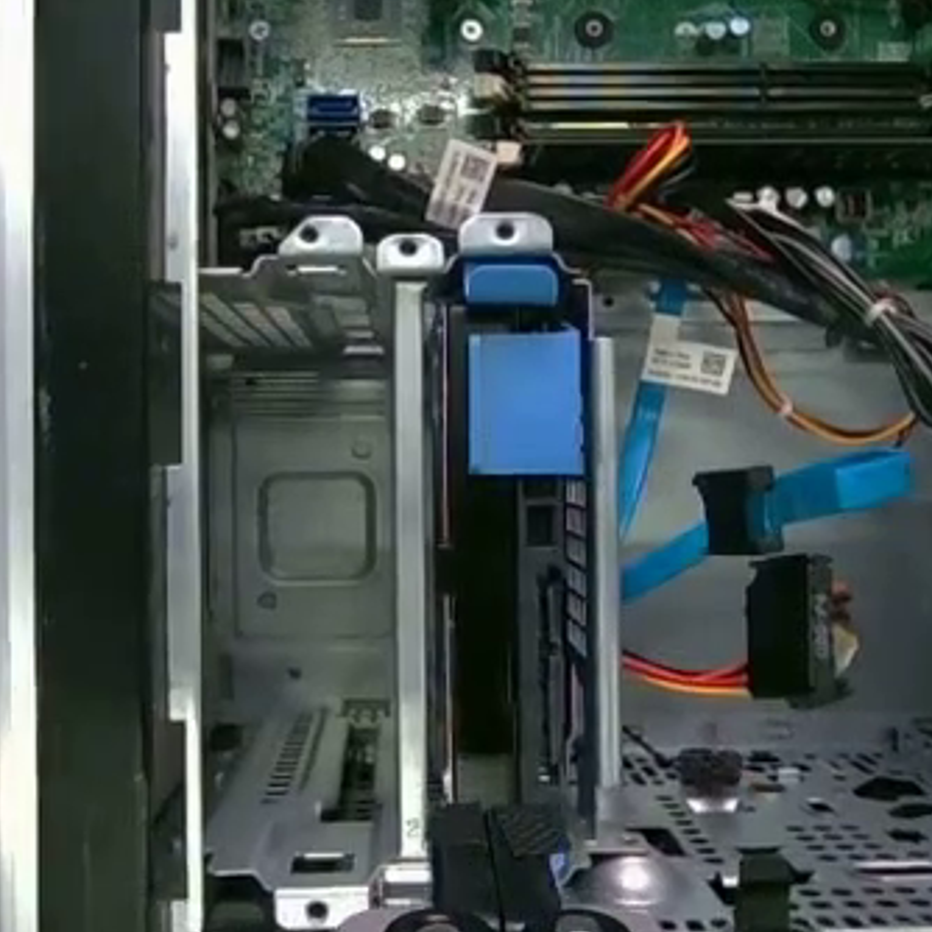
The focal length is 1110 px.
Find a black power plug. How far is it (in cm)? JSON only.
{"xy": [791, 626], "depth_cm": 18.7}
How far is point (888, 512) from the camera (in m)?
0.363
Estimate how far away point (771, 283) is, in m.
0.290
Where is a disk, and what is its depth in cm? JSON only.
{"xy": [509, 587], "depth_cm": 20.9}
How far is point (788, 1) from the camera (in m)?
0.350
